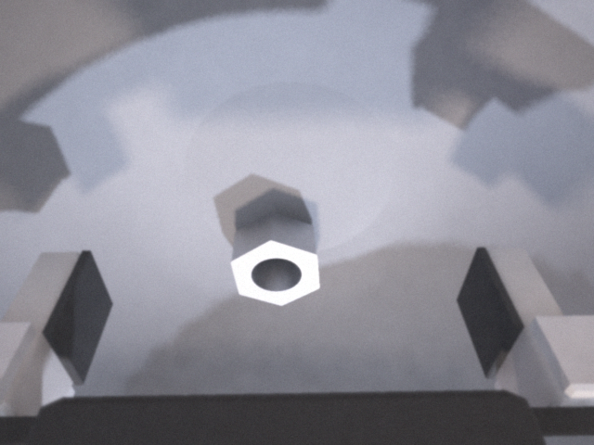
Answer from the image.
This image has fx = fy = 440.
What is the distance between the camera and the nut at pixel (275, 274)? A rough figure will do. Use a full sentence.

The depth at the nut at pixel (275, 274) is 184 mm.

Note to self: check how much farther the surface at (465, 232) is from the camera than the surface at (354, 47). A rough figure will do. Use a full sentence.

The front-to-back separation from the surface at (354, 47) back to the surface at (465, 232) is 37 mm.

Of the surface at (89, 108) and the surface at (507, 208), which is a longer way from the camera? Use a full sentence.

Depth comparison of the surface at (89, 108) and the surface at (507, 208): the farther is the surface at (507, 208).

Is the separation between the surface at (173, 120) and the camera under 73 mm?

no

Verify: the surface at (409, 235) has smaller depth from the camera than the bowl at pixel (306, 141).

no

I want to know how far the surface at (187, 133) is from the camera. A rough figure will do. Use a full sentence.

The camera sees the surface at (187, 133) at a depth of 149 mm.

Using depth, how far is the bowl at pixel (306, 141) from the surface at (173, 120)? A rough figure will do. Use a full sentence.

The bowl at pixel (306, 141) and the surface at (173, 120) are 45 mm apart.

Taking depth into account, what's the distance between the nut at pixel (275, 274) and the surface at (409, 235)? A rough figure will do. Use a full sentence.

The actual distance between the nut at pixel (275, 274) and the surface at (409, 235) is close to 58 mm.

